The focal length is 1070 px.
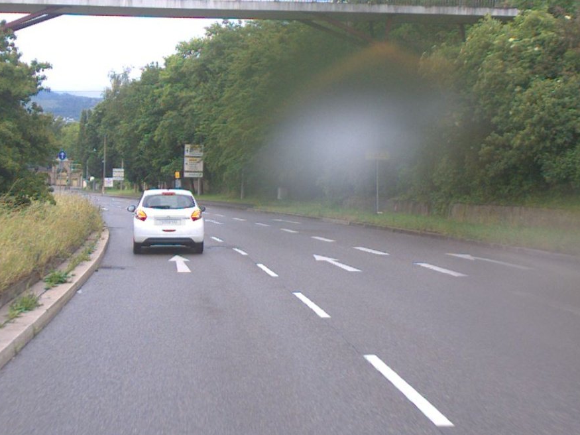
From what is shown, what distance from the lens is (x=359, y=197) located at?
169 feet

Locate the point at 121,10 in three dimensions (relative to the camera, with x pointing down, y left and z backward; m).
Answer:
(-7.49, 6.40, -40.27)

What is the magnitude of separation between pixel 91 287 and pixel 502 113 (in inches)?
647

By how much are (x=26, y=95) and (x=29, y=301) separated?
33.9 ft

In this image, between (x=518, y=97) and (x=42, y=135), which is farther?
(x=518, y=97)

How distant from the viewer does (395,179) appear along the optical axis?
48080 mm

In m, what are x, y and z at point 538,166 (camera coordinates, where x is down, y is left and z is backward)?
(-1.42, -7.20, -31.32)

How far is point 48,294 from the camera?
14.0 m

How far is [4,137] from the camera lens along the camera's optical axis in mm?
21963

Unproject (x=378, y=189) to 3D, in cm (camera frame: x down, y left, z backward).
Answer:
(-108, -360, -4373)

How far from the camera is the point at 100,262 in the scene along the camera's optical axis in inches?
826

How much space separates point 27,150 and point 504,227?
501 inches

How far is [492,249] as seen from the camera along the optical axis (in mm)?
26620

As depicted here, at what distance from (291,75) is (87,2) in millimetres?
31380

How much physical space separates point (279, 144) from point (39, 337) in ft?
191

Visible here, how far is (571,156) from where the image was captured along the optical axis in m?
27.0

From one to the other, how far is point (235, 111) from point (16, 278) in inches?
2588

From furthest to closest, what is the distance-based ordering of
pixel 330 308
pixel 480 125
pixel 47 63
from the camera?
pixel 480 125, pixel 47 63, pixel 330 308

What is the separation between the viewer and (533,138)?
26908 millimetres

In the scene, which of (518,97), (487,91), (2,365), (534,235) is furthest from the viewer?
(487,91)

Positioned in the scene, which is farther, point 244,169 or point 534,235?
point 244,169

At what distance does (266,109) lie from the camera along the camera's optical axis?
2802 inches
